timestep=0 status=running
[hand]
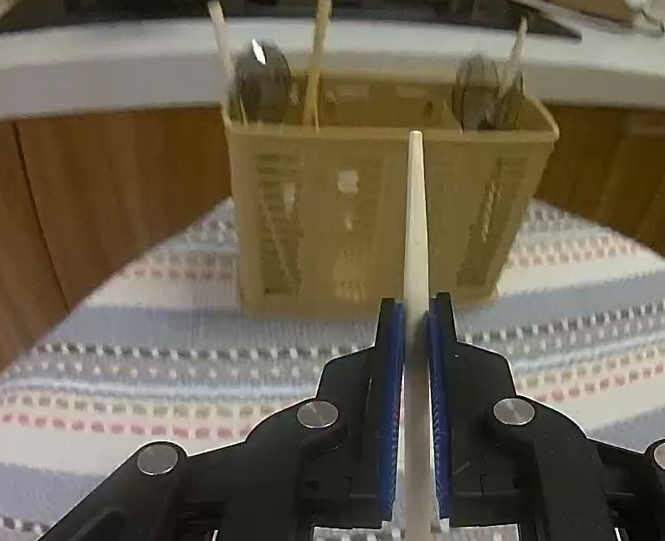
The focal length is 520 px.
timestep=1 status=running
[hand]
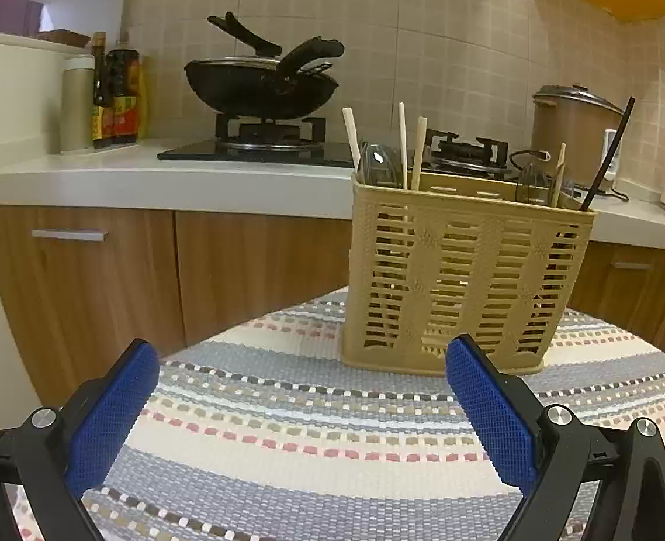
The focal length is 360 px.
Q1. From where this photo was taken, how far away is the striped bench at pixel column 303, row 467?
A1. 7.7 inches

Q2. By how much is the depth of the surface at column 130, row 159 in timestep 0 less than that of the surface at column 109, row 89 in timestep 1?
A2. 7.3 inches

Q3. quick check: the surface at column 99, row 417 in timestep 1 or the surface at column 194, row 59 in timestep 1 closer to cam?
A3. The surface at column 99, row 417 in timestep 1

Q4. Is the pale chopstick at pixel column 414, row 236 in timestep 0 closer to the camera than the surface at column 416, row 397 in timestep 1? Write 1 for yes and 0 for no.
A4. 1

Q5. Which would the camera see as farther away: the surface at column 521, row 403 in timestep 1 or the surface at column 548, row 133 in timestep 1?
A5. The surface at column 548, row 133 in timestep 1

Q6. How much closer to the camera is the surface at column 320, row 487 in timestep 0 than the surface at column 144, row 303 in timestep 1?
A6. 15.9 inches

